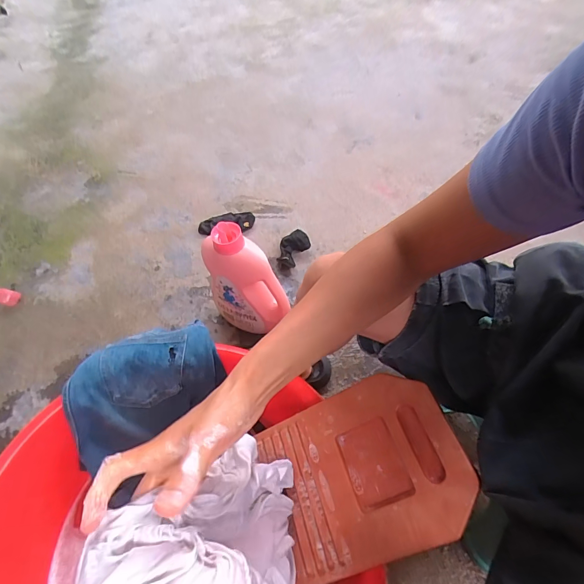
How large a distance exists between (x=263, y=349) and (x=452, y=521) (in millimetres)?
302

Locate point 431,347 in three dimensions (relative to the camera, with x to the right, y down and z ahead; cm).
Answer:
(17.0, 6.8, 42.8)

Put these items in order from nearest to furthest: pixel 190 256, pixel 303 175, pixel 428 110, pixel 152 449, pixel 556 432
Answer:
1. pixel 152 449
2. pixel 556 432
3. pixel 190 256
4. pixel 303 175
5. pixel 428 110

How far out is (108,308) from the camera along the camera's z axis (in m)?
0.95

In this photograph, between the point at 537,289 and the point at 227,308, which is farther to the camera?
the point at 227,308

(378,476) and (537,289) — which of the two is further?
(378,476)

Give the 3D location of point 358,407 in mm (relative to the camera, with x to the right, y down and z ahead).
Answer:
(93, 160, 488)

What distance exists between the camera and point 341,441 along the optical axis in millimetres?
486

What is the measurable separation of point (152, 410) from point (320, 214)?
2.442ft

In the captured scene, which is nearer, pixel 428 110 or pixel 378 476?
pixel 378 476

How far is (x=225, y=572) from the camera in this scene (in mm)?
225

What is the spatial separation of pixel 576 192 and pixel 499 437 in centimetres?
30.1

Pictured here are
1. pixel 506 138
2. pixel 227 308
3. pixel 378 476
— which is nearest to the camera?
pixel 506 138

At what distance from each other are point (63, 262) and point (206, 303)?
49.0 cm

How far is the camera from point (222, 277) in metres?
0.73

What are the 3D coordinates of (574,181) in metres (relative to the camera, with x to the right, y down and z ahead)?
(0.169, -0.066, 0.210)

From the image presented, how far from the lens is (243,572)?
0.23 metres

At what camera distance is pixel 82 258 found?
1082mm

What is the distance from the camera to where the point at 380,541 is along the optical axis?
1.353ft

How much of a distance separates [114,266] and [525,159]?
1069 millimetres

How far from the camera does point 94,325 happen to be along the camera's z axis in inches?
36.42

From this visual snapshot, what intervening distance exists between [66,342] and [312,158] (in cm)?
94.2

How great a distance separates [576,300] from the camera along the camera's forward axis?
37.5cm
